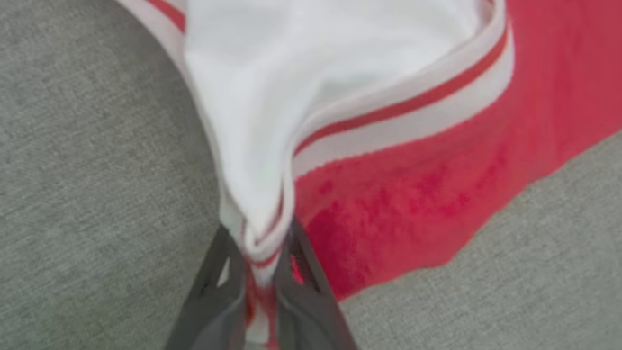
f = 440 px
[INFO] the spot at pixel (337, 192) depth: 12.4 centimetres
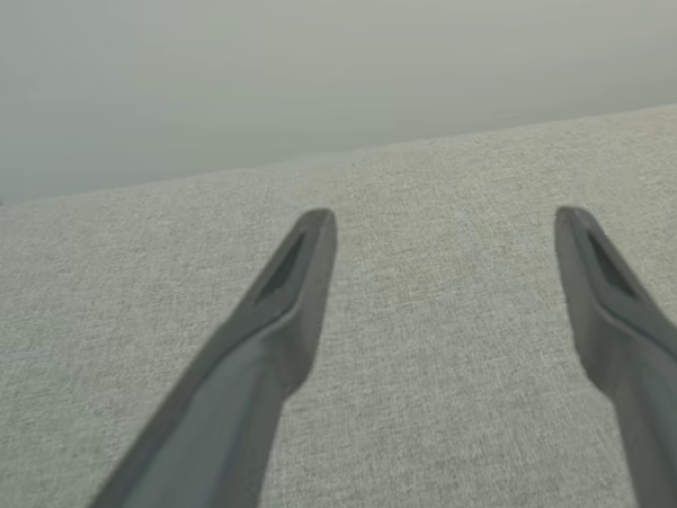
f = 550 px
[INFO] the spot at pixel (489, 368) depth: 20.5 centimetres
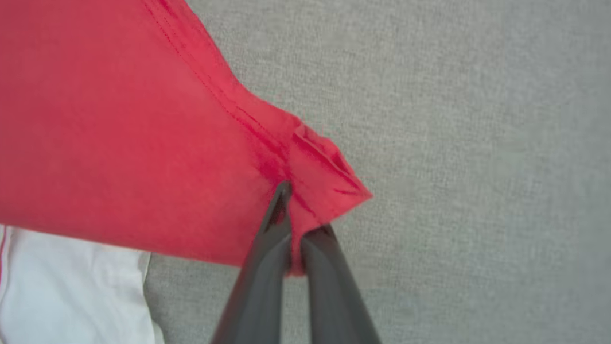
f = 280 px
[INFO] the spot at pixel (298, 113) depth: 16.3 centimetres
